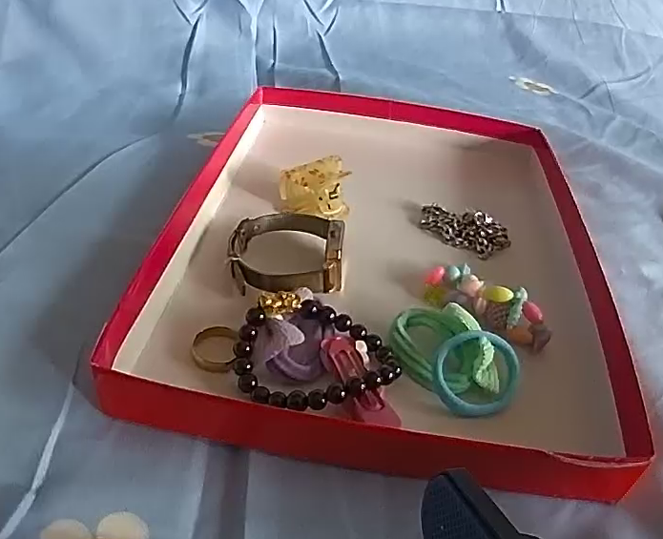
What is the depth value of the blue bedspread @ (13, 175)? 357 mm.
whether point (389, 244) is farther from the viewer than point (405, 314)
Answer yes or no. Yes.
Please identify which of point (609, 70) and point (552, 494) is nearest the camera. Point (552, 494).
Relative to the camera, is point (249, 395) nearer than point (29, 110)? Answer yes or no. Yes.
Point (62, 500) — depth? 172 mm.
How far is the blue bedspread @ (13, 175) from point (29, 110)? 126 mm.
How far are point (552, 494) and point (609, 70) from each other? 513 mm.
